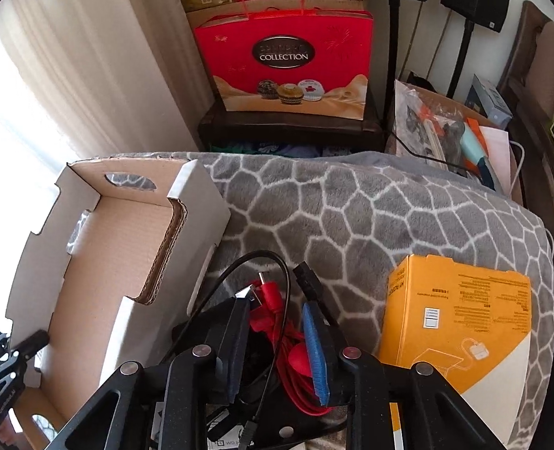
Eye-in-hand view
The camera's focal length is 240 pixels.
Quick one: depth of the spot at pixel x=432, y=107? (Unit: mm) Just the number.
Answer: 423
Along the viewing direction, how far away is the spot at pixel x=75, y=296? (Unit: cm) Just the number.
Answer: 16.6
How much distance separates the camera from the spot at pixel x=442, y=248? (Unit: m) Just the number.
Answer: 0.148
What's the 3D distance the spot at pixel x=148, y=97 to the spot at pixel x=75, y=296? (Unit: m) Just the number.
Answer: 0.375
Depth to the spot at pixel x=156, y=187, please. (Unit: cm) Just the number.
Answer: 16.6
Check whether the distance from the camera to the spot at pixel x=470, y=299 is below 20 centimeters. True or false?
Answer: True
